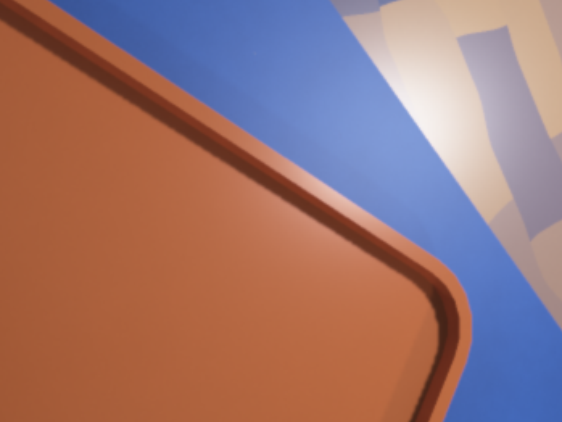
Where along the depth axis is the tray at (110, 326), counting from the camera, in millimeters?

That's 256 millimeters.

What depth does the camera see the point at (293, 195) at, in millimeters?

Roughly 290 millimeters.

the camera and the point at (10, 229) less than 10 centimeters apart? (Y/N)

N

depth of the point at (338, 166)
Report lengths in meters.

0.303 meters from the camera.

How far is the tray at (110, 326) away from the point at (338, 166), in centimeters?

Roughly 11.7 centimeters.

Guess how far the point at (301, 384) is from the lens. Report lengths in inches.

It's about 11.1 inches away.

